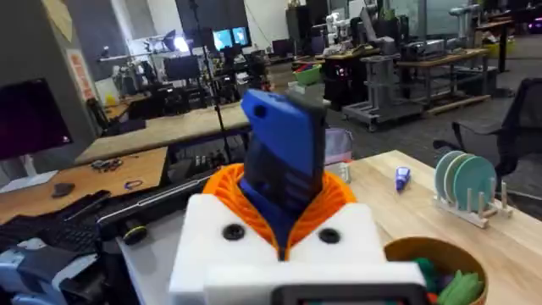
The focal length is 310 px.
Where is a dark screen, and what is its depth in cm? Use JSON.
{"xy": [34, 119], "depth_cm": 163.1}
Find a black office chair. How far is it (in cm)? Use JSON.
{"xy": [508, 126], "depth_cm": 149.9}
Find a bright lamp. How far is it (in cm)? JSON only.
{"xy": [180, 43], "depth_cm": 562.1}
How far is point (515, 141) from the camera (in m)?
1.534
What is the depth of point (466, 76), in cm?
417.7
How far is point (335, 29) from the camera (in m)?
4.979
